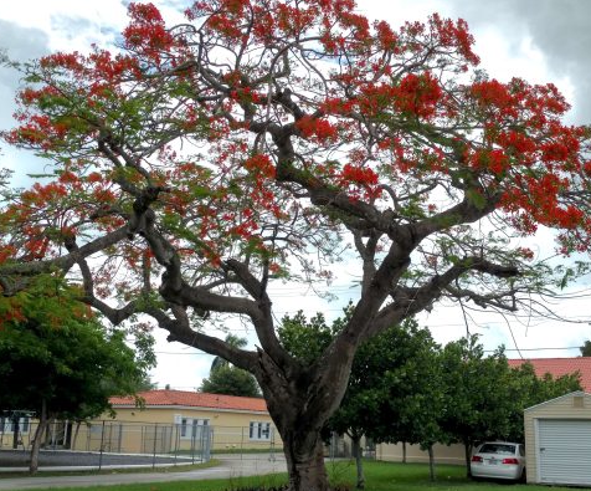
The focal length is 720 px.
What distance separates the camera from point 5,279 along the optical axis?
350 inches

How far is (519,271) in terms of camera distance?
36.1 feet

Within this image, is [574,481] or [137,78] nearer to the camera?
[137,78]

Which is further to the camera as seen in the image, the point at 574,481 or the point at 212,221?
the point at 574,481

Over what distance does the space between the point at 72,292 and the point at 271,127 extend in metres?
3.82

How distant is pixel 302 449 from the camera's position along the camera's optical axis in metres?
11.9

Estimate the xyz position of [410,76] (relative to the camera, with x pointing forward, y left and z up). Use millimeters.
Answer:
(9541, -1524, 2240)

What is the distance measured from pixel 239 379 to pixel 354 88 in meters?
52.3

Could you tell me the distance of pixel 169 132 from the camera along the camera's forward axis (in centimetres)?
1004

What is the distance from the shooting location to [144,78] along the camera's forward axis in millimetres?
10745

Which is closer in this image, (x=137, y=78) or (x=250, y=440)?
(x=137, y=78)

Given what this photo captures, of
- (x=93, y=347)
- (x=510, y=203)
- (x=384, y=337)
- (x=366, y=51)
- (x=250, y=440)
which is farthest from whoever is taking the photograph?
(x=250, y=440)

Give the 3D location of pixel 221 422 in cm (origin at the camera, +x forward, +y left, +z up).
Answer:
(4587, 466, -1115)

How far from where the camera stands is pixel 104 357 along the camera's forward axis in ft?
76.4

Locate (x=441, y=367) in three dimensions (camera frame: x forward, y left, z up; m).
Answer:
(21.22, -4.32, -3.60)

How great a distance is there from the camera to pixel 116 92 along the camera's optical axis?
32.3ft

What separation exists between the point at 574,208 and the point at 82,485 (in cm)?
1471

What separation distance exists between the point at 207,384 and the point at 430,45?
54984mm

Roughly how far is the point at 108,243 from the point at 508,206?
5.44m

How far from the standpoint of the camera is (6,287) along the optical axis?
29.1 ft

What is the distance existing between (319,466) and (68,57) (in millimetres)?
7562

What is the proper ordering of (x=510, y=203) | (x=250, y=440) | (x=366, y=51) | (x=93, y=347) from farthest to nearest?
(x=250, y=440) → (x=93, y=347) → (x=366, y=51) → (x=510, y=203)

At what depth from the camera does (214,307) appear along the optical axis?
1141cm
